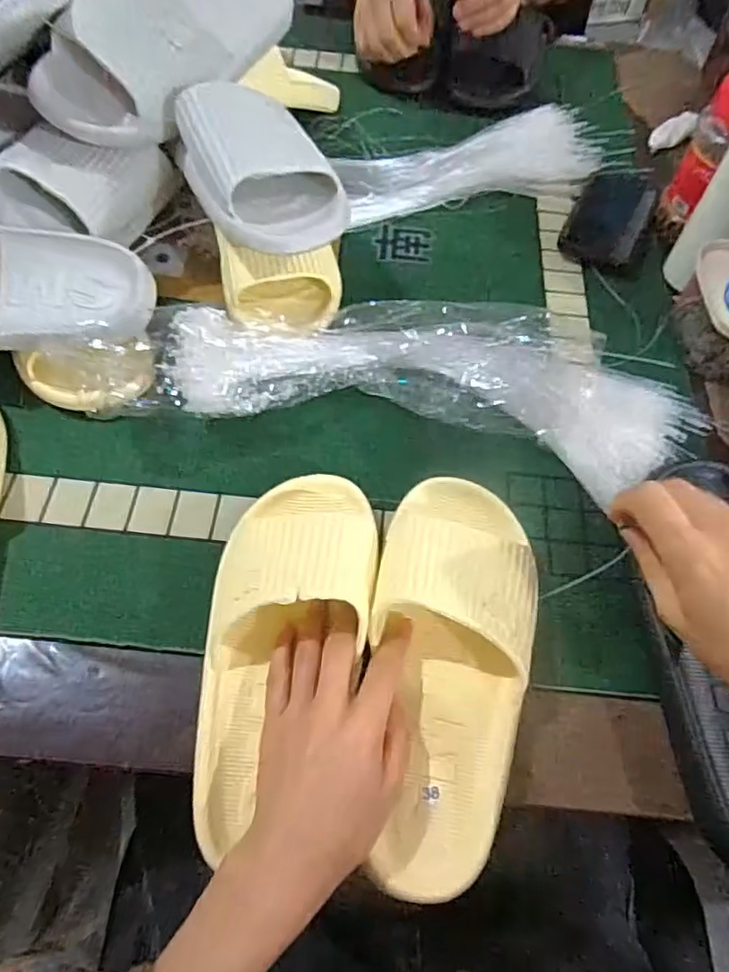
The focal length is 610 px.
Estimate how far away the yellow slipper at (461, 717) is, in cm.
37.4
